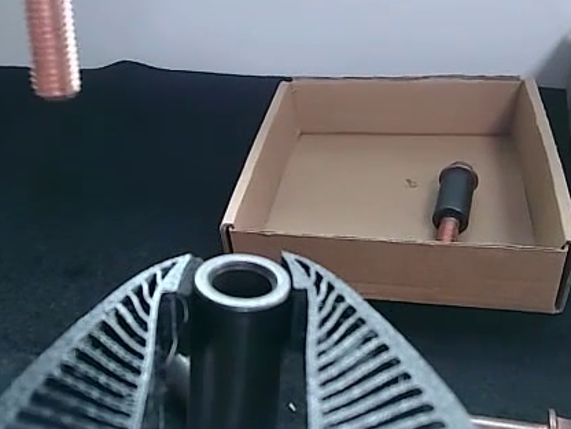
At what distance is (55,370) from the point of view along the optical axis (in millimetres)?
93

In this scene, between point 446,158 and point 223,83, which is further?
point 223,83

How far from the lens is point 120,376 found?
0.10 meters

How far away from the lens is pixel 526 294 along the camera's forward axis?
0.28 metres

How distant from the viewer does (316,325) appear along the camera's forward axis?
11.2 centimetres

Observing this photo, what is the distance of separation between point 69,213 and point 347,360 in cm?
31.3

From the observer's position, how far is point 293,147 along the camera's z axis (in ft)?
1.34

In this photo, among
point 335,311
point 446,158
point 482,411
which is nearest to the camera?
point 335,311

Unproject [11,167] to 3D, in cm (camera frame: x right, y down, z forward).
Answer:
(-19.2, -3.3, 42.9)

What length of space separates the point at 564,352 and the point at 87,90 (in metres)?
0.41

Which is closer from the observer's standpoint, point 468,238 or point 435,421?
point 435,421

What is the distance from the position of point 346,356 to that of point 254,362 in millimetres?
25

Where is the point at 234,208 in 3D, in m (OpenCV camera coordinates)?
(-0.025, -0.003, 0.299)

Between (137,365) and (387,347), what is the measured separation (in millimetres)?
40

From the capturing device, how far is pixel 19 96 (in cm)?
51.9

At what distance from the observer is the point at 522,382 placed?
0.870 feet

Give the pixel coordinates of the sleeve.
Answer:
[238,359]

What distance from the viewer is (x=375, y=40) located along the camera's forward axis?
0.46 meters
